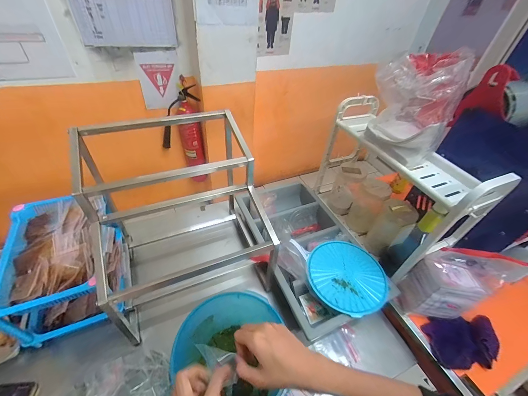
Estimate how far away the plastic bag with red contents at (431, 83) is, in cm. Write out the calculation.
Opposite edges: (376, 79), (468, 79)
True size: about 18.8 cm
Size in pixels = 468 - 376 = 92 px
Focal length: about 240 px
Distance = focal length * true size / size in pixels = 240 * 18.8 / 92 = 49.0 cm
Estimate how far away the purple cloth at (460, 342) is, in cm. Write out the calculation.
Opposite edges: (429, 342), (499, 342)
True size: about 16.8 cm
Size in pixels = 499 - 429 = 70 px
Distance = focal length * true size / size in pixels = 240 * 16.8 / 70 = 57.6 cm
